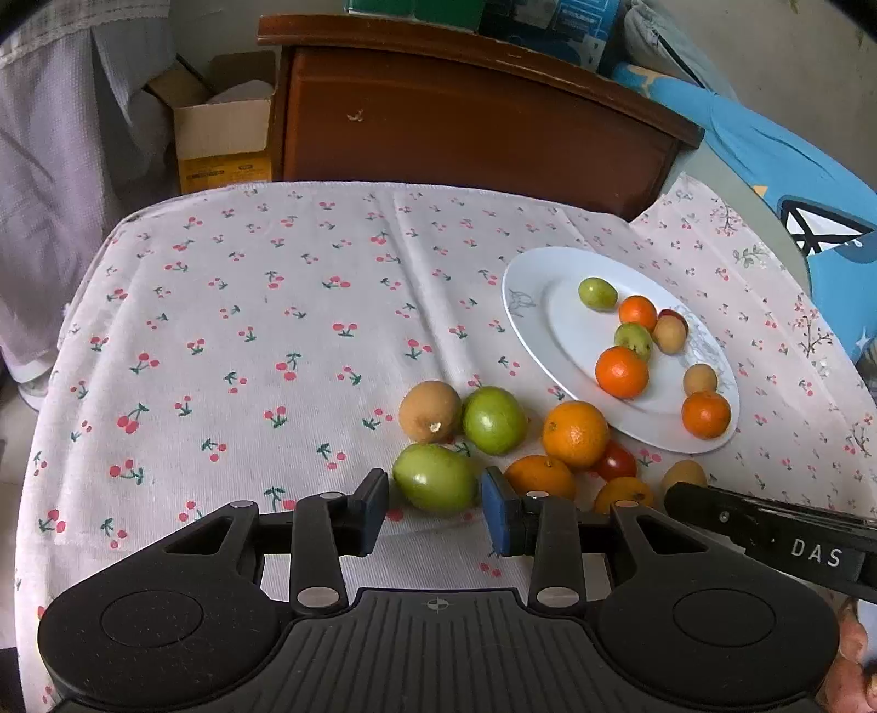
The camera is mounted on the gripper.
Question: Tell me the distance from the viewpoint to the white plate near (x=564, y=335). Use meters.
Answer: 0.261 m

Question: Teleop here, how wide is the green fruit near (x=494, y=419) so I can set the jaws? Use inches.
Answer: 1.2 in

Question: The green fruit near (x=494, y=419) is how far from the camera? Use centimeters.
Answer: 17.8 cm

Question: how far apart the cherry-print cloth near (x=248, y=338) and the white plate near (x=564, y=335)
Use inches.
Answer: 7.7 in

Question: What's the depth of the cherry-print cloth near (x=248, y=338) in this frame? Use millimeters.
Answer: 206 mm

